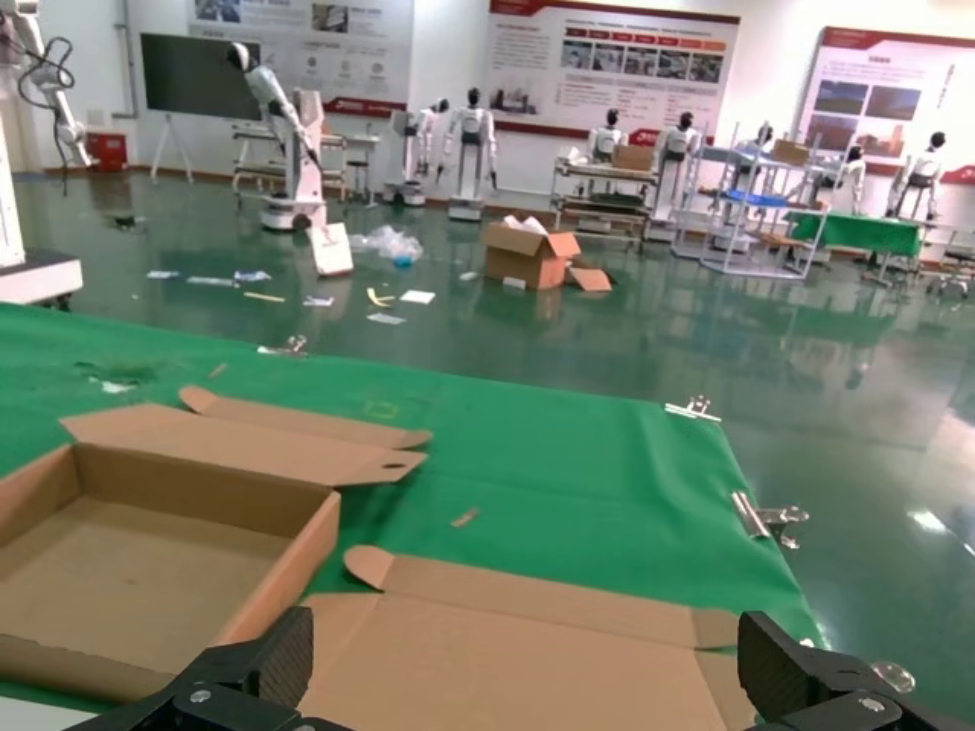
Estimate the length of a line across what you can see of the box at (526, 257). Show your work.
Actual span: about 61.9 cm
Edges: (486, 252), (566, 263)
Span in pixels = sqrt((566 - 486)^2 + (263 - 252)^2) = 81 px
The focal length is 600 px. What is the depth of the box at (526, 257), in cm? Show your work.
Distance = focal length * actual span / span in pixels = 600 * 61.9 / 81 = 458.5 cm
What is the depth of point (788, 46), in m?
5.99
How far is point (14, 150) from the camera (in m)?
6.37
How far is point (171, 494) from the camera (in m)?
0.51
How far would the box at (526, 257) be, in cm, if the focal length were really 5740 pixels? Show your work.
Distance = focal length * actual span / span in pixels = 5740 * 61.9 / 81 = 4386.5 cm
